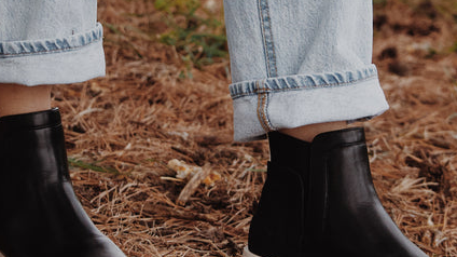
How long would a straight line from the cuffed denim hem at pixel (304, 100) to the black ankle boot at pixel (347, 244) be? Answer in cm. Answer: 16 cm
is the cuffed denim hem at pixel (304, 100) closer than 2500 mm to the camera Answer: yes
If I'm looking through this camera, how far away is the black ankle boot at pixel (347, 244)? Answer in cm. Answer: 117 cm
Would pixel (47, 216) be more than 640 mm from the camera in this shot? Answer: yes
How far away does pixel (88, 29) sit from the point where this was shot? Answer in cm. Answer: 118 cm
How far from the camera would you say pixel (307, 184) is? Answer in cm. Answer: 118 cm
